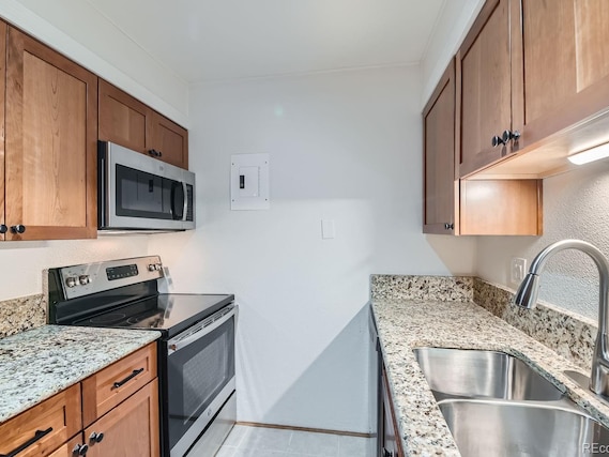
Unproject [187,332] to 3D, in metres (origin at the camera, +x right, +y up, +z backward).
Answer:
(-0.58, -0.51, -1.63)

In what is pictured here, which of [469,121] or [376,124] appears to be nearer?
[469,121]

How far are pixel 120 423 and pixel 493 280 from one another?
5.96ft

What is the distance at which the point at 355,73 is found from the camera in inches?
81.0

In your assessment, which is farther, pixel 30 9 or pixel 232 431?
pixel 232 431

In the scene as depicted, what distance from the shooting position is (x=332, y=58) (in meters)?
1.93

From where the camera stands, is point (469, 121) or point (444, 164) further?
point (444, 164)

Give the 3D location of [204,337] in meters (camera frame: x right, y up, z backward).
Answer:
(-0.54, -0.59, -1.77)

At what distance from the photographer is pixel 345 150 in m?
2.07

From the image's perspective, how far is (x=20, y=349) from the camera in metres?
1.23

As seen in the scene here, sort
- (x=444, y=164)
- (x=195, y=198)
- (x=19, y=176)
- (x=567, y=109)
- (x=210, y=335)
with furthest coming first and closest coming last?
(x=195, y=198) > (x=210, y=335) > (x=444, y=164) > (x=19, y=176) > (x=567, y=109)

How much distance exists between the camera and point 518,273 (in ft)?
4.73

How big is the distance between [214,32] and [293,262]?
1.36 meters

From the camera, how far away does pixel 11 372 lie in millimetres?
1032

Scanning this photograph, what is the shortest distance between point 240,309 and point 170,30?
5.38 ft

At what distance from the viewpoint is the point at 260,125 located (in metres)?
2.17

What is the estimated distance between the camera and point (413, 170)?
2.00 metres

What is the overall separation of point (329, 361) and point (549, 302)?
4.26 feet

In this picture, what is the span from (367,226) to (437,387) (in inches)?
40.7

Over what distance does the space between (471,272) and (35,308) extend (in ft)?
7.47

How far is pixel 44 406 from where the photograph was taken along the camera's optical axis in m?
0.95

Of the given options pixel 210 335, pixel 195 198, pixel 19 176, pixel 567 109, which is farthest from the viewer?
pixel 195 198

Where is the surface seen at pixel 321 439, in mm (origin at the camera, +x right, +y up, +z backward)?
(106, -1299, -2013)
